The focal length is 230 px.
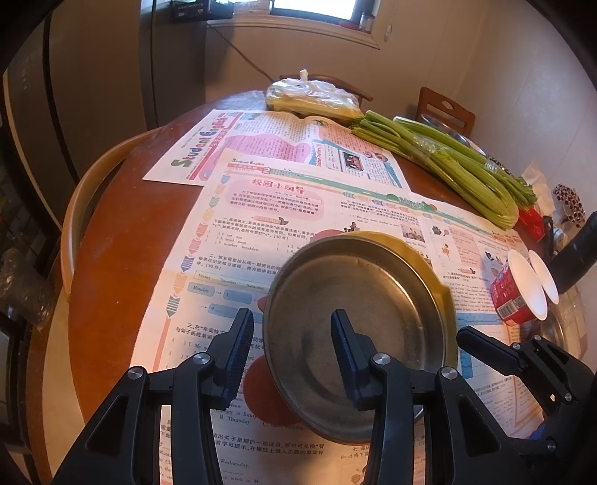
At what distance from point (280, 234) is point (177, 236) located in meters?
0.10

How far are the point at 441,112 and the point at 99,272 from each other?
59.25 inches

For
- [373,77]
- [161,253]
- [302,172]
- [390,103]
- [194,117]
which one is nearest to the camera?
[161,253]

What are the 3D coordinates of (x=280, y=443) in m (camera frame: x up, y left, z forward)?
(-0.125, 0.009, 0.115)

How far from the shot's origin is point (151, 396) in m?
0.06

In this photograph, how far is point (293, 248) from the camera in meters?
0.21

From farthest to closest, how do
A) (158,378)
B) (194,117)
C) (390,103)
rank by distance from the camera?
(390,103)
(194,117)
(158,378)

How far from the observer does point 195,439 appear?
41 millimetres

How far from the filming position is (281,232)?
0.720 ft

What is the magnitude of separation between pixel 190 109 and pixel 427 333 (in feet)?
3.89

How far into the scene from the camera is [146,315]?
14.8 centimetres

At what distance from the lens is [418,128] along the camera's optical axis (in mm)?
447

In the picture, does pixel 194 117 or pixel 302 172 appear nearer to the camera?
pixel 302 172

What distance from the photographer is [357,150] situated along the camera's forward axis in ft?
1.19

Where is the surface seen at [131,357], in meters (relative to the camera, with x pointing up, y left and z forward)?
(-0.076, 0.121, 0.127)

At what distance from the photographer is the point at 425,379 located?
0.07 m

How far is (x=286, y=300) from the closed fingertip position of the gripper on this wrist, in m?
0.01

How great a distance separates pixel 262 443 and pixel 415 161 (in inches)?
18.93

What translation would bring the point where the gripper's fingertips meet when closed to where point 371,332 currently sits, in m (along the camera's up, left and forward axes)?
(-0.015, -0.050, 0.007)

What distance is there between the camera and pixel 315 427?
91mm

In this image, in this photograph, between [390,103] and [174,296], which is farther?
[390,103]

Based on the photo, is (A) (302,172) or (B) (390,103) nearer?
(A) (302,172)

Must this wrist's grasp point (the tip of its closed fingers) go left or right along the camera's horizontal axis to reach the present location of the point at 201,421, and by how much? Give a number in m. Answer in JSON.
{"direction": "left", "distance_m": 0.026}

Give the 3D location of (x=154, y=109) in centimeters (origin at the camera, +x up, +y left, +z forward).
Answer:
(49.8, 47.7, 55.8)

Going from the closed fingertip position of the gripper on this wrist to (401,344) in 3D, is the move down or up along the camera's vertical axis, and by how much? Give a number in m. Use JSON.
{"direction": "down", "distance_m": 0.026}

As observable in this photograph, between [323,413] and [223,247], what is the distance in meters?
0.15

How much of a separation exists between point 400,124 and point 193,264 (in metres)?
0.58
